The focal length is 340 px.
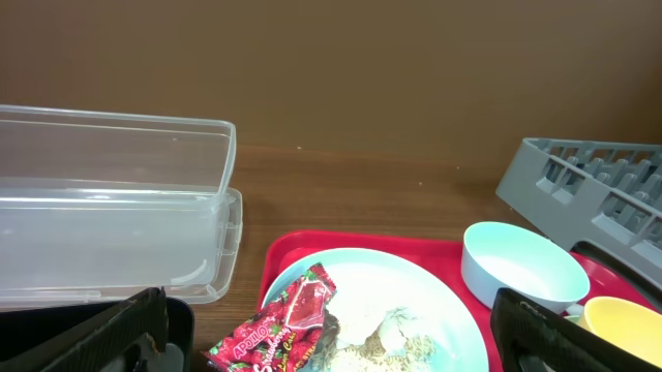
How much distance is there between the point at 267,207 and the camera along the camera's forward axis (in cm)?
43.7

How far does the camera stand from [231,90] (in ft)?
1.803

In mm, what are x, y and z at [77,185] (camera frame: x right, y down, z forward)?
(-311, -2, 407)

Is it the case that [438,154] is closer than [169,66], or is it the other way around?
[169,66]

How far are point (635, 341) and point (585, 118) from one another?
1.921ft

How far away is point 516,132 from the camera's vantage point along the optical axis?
2.189 ft

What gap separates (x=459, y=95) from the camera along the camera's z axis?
61.1 cm

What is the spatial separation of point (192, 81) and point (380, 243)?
0.392m

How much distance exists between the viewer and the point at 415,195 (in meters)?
0.520

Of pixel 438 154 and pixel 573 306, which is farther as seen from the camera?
pixel 438 154

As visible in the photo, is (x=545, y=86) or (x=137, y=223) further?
(x=545, y=86)

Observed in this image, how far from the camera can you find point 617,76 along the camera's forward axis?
0.635 meters

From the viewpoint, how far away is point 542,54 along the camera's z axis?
1.946 feet

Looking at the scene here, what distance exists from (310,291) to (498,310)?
213mm

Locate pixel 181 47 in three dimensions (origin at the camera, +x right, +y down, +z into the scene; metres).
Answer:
(-0.227, -0.213, 0.507)

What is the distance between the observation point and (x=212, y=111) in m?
0.562

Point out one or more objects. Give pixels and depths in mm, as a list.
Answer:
- plain brown wall (361, 71): 565 mm

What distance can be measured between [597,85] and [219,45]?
69.5 centimetres
